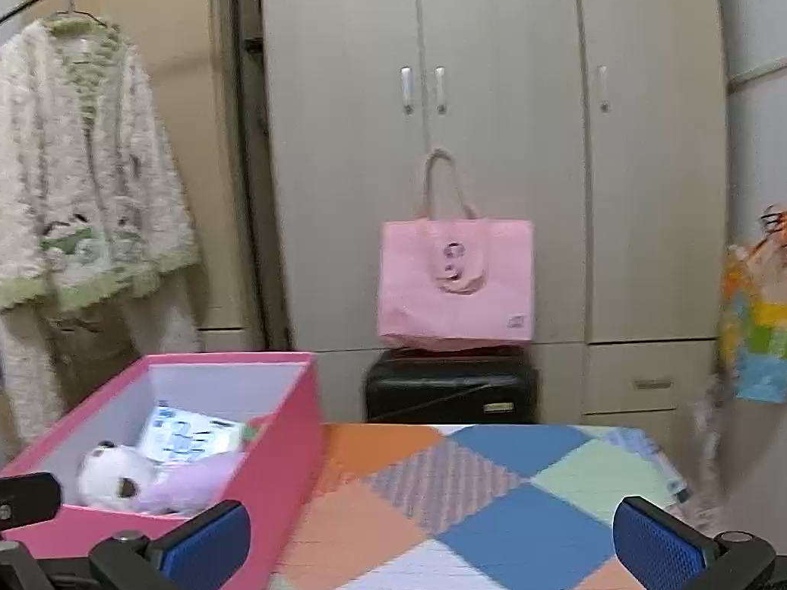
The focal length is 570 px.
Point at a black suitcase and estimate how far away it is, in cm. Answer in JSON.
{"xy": [407, 386], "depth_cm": 109.6}
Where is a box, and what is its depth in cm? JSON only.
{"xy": [230, 386], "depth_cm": 56.4}
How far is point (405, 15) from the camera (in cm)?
101.9
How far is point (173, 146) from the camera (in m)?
1.235
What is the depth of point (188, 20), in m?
1.108
